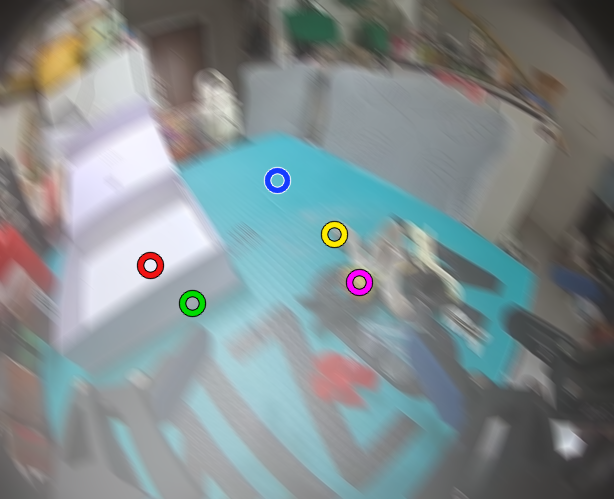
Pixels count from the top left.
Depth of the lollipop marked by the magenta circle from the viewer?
It's about 19.2 centimeters away.
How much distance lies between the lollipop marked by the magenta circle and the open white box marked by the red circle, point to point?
approx 25.3 centimeters
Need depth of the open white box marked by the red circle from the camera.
I'd say 25.6 centimeters.
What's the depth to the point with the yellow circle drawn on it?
Depth: 25.7 centimeters.
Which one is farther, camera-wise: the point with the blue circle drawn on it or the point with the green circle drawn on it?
The point with the blue circle drawn on it sits farther back.
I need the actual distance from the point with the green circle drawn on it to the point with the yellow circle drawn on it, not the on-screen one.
About 16.6 centimeters.
